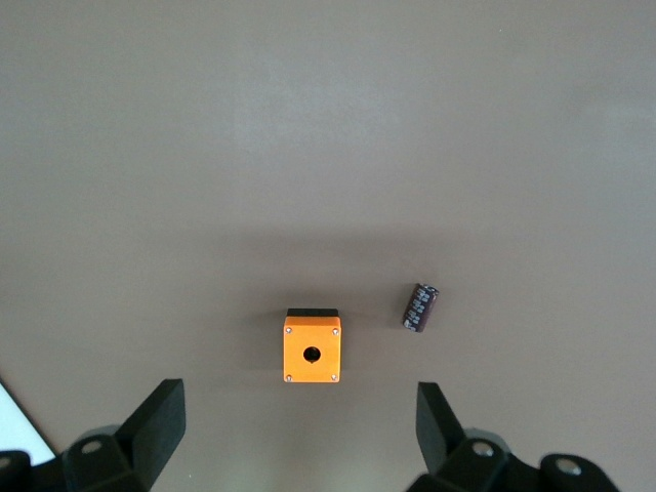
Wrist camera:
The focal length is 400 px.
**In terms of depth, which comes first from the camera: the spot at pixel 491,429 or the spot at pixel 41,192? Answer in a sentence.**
Weighing the spot at pixel 491,429 against the spot at pixel 41,192 for camera distance, the nearer is the spot at pixel 41,192.

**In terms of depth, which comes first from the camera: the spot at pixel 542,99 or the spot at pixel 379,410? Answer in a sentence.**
Weighing the spot at pixel 542,99 against the spot at pixel 379,410 for camera distance, the nearer is the spot at pixel 542,99.

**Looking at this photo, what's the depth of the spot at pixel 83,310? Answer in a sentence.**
The range from the camera to the spot at pixel 83,310 is 54.6 cm.

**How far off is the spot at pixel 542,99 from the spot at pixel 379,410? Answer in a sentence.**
Taking depth into account, the spot at pixel 379,410 and the spot at pixel 542,99 are 48.8 cm apart.

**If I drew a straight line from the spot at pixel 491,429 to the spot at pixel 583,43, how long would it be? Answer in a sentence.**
Going straight from the spot at pixel 491,429 to the spot at pixel 583,43 covers 55.6 cm.

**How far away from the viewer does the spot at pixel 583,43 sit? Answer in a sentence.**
The camera sees the spot at pixel 583,43 at a depth of 49.6 cm.

